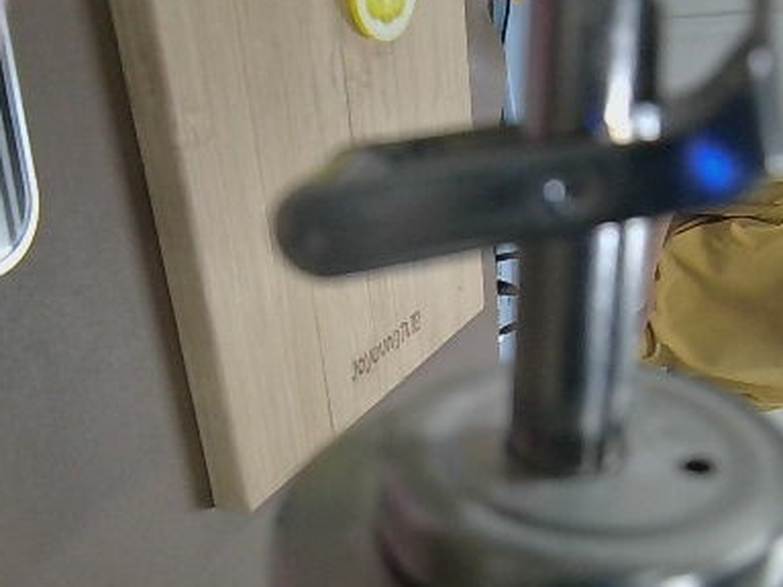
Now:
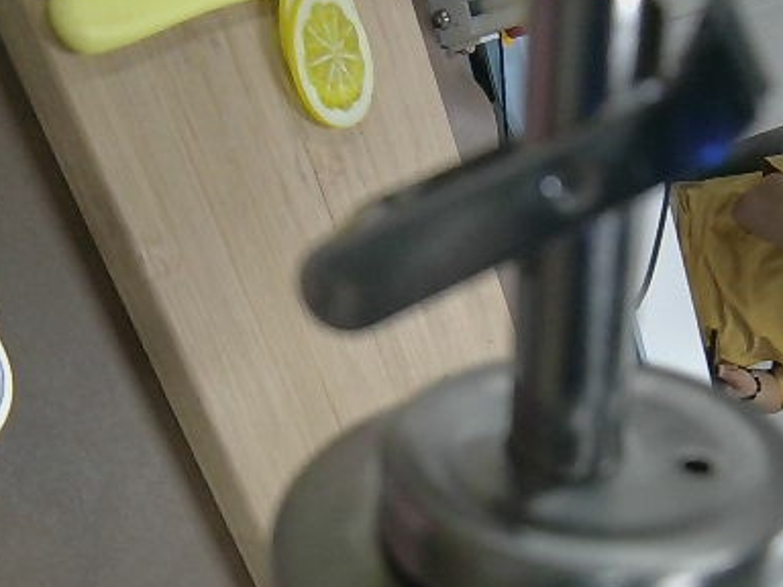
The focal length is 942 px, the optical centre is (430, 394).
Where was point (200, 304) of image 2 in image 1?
[219, 184]
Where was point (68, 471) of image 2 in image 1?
[61, 323]
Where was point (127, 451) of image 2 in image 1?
[119, 316]
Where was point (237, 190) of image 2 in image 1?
[273, 77]
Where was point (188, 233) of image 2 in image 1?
[222, 108]
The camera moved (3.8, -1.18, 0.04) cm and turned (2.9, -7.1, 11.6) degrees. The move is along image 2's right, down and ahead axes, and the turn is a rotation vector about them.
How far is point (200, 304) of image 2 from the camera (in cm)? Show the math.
Match in image 1: (219, 184)
Lens distortion: small
Without the rotation = (219, 184) rotated by (-2.9, 7.1, -11.6) degrees = (308, 271)
Parallax in x = 308 - 200 = 108 px
Pixels from centre = 308 - 430 = -122 px
Depth = (focal length * move right - pixels from centre * move ahead) / parallax = (942 * 3.8 - (-122) * 0.04) / 108 = (3579.6 - (-4.88)) / 108 = 3584.48 / 108 = 33.2 cm
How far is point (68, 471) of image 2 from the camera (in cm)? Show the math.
Match in image 1: (61, 323)
Lens distortion: small
Without the rotation = (61, 323) rotated by (-2.9, 7.1, -11.6) degrees = (188, 433)
Parallax in x = 188 - 68 = 120 px
Pixels from centre = 188 - 430 = -242 px
Depth = (focal length * move right - pixels from centre * move ahead) / parallax = (942 * 3.8 - (-242) * 0.04) / 120 = (3579.6 - (-9.68)) / 120 = 3589.28 / 120 = 29.9 cm
